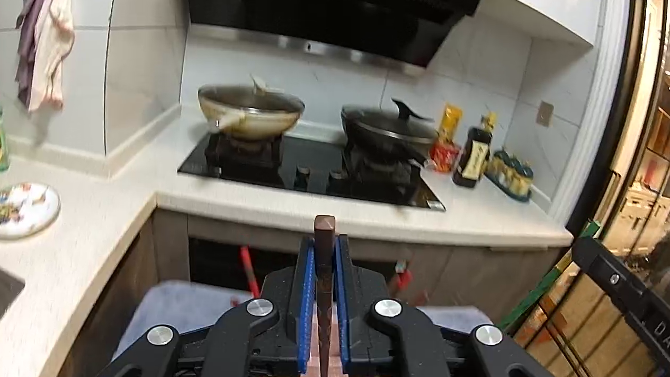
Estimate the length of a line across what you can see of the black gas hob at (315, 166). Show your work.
Real size ~ 75.0 cm
Endpoints: (194, 148), (426, 184)
Size in pixels = sqrt((426 - 194)**2 + (184 - 148)**2) = 235 px
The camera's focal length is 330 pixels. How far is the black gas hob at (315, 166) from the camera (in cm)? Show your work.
Distance = focal length * real size / size in pixels = 330 * 75.0 / 235 = 105.3 cm
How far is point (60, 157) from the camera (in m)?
0.628
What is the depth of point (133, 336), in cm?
39.6
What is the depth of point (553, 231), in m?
0.901
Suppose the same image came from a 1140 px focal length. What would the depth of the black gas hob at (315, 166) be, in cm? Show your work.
Distance = focal length * real size / size in pixels = 1140 * 75.0 / 235 = 363.8 cm
